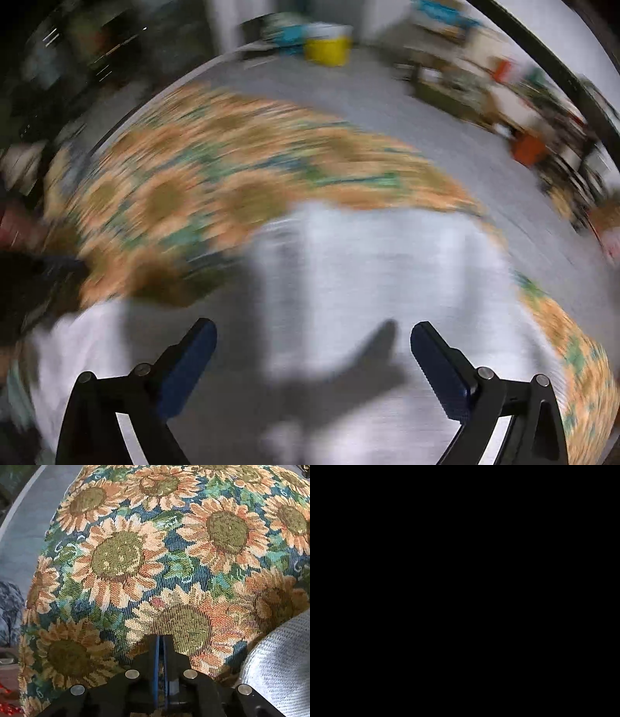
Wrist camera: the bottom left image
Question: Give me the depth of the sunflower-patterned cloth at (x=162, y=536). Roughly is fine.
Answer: 0.15 meters.

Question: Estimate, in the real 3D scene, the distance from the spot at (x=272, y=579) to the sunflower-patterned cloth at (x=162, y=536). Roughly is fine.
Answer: 0.10 meters.

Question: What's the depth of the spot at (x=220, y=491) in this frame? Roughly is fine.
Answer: 0.16 meters.

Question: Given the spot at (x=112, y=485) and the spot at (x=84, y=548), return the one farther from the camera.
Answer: The spot at (x=112, y=485).

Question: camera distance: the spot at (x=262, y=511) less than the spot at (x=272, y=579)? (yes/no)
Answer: No.

